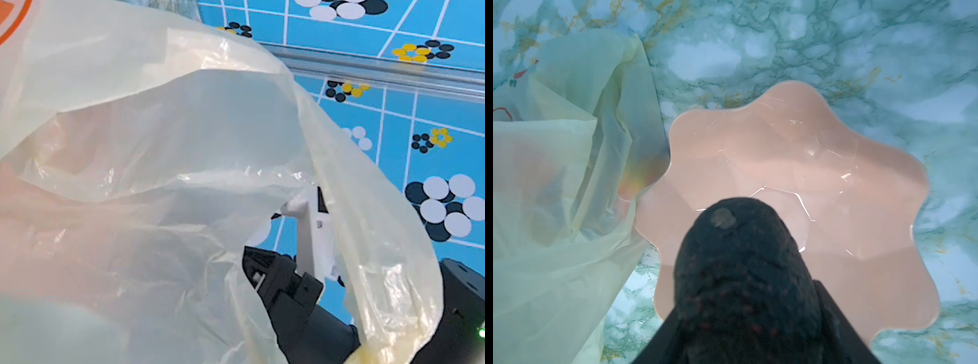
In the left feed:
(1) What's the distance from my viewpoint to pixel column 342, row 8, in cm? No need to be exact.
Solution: about 82 cm
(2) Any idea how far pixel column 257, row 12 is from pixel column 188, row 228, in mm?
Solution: about 663 mm
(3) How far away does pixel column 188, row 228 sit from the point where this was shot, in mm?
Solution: about 274 mm
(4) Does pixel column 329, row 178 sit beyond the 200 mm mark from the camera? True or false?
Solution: true
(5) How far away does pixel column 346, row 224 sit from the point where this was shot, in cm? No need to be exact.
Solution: about 23 cm
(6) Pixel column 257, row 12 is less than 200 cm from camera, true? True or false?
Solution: true
